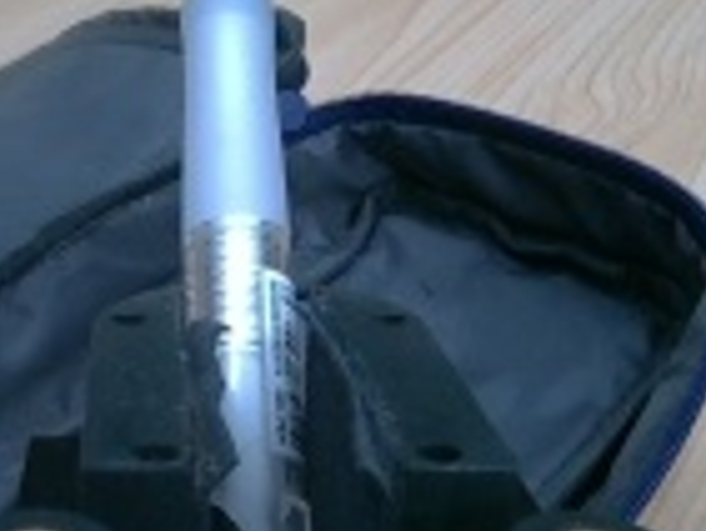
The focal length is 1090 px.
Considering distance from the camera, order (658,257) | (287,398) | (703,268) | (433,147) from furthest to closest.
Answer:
(433,147)
(658,257)
(703,268)
(287,398)

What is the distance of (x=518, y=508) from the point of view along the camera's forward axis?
0.08 m

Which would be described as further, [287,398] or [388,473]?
[287,398]

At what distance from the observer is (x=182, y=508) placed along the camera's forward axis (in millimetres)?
77

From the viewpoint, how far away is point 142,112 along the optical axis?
10.65 inches

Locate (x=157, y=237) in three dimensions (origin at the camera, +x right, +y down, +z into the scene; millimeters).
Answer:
(-46, -6, 253)

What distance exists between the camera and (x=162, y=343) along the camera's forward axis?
9.6 cm

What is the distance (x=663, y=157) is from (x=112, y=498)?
28.9cm

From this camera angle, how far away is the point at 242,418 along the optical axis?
10.6 cm

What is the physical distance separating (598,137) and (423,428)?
274 mm

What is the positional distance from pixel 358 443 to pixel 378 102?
20.2cm

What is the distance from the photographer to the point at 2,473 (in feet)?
0.74

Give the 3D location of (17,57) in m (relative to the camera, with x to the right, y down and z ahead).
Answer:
(-0.109, -0.068, 0.344)

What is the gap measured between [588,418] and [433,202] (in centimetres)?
7.7

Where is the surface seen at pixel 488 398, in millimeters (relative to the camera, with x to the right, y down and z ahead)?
(29, 30, 253)

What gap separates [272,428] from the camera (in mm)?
106

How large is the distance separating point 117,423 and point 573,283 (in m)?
0.20

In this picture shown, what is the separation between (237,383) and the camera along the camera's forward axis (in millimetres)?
109

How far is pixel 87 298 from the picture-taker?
240 millimetres

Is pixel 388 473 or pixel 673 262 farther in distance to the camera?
pixel 673 262

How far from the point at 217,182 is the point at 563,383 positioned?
14.0 cm

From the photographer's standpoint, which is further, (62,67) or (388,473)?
(62,67)

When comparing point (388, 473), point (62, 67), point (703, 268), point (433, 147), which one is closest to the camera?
point (388, 473)
